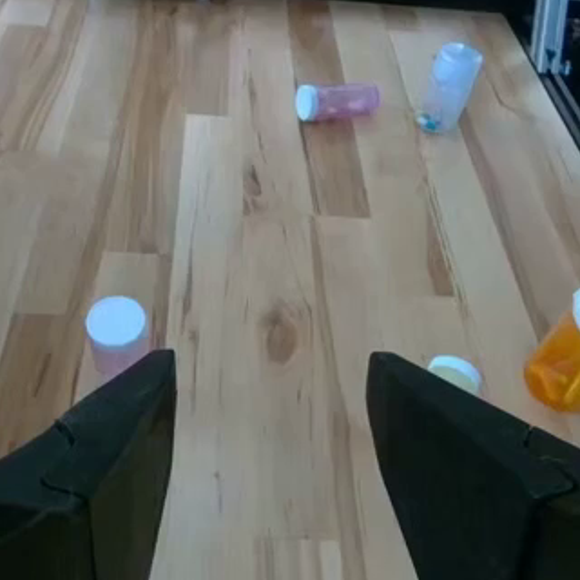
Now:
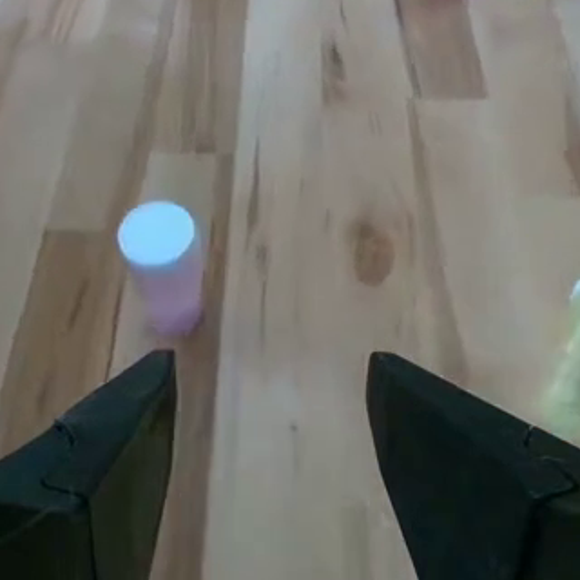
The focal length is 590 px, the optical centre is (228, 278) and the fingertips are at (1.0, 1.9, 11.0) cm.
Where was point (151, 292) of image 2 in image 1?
[106, 367]
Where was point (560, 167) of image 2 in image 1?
[423, 273]
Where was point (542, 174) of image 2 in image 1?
[409, 278]
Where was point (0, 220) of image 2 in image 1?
out of view
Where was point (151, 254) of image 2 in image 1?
[113, 336]
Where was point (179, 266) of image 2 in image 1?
[134, 345]
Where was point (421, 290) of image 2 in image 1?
[317, 368]
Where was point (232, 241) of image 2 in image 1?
[170, 326]
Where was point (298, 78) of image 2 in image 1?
[224, 193]
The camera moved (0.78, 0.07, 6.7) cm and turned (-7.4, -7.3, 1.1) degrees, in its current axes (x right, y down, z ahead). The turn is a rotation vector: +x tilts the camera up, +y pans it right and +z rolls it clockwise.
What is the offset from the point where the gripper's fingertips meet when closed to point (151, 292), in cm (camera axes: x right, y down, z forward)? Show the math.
In image 1: (106, 367)
Lens distortion: small
Without the rotation = (106, 367) rotated by (7.4, 7.3, -1.1) degrees = (185, 291)
Parallax in x = 185 - 151 = 34 px
Pixels from centre = 185 - 228 = -43 px
Depth = (focal length * move right - pixels from centre * move ahead) / parallax = (590 * 0.78 - (-43) * 6.7) / 34 = (460.2 - (-288.1)) / 34 = 748.3 / 34 = 22.0 cm
Right of the camera = (x - centre x) * depth / focal length = (151 - 228) * 22.0 / 590 = -2.9 cm
Down from the camera = (y - centre y) * depth / focal length = (292 - 278) * 22.0 / 590 = 0.5 cm
Offset = (right, down, depth) - fingertips = (-2.9, 0.5, 22.0) - (1.0, 1.9, 11.0) = (-3.9, -1.4, 11.0) cm
Between the fingers? no
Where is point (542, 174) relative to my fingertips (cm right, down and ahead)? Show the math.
In image 1: (409, 278)
Lens distortion: too large to triangulate
Depth ~ 28.0 cm
Right of the camera ~ 15.1 cm
Down from the camera ~ -5.0 cm
Offset = (right, down, depth) - fingertips = (15.1, -5.0, 28.0) - (1.0, 1.9, 11.0) = (14.1, -6.9, 17.0) cm
Between the fingers? no
